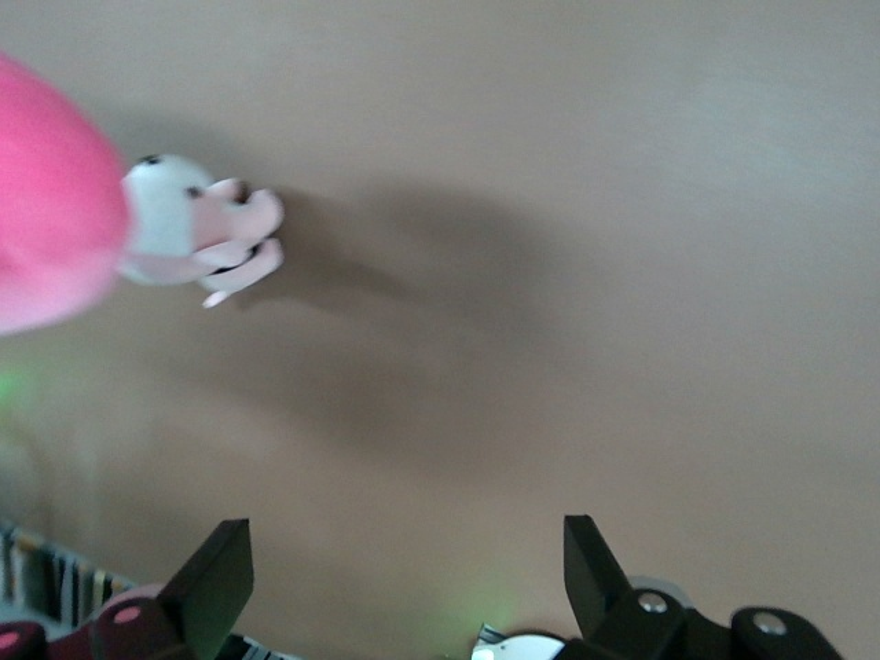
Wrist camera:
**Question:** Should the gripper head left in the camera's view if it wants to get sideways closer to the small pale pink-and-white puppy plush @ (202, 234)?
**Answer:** yes

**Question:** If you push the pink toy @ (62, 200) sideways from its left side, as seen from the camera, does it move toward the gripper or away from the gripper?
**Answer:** toward the gripper

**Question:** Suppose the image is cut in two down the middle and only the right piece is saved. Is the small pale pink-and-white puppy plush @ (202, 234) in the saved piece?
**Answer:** no

